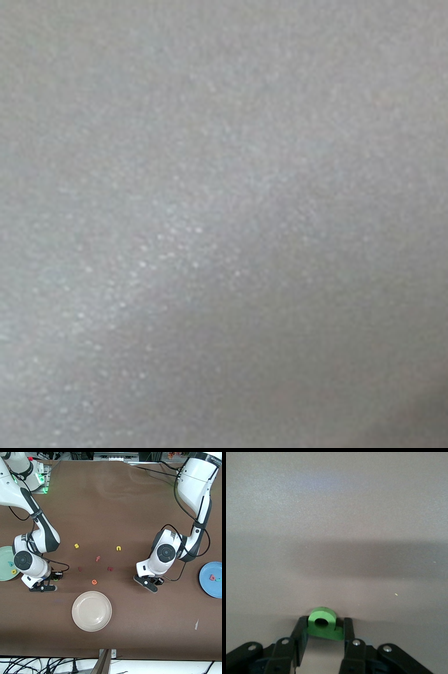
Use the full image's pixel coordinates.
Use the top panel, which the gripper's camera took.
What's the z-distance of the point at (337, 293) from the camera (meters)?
0.154 m.
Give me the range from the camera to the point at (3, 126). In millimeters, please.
164 mm.
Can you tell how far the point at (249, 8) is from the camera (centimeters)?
16.1 cm.
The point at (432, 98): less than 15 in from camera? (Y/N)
Y.
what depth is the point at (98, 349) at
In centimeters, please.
15.8 cm.
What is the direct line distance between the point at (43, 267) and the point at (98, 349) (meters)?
0.017 m.
